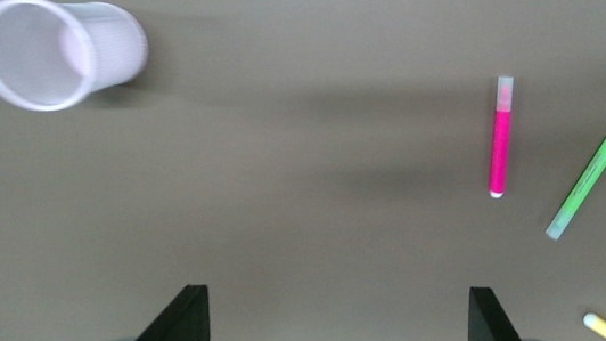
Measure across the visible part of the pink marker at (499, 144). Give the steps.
Physical size ≈ 13.1 cm
Edge pixels: (496, 198), (505, 77)
Size in the image = √((505 − 496)² + (198 − 77)²) = 121 px
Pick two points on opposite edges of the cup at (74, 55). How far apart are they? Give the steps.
Physical size ≈ 8.4 cm
Edge pixels: (74, 3), (74, 104)
Size in the image = 104 − 3 = 101 px
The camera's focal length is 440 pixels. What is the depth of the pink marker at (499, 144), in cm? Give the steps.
Distance from the camera = focal length × physical size ÷ size in the image = 440 × 13.1 ÷ 121 = 47.6 cm
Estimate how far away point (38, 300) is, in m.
0.52
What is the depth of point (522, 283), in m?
0.52
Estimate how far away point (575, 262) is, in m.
0.51
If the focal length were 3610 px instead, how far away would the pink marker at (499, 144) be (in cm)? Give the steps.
Distance from the camera = focal length × physical size ÷ size in the image = 3610 × 13.1 ÷ 121 = 390.8 cm
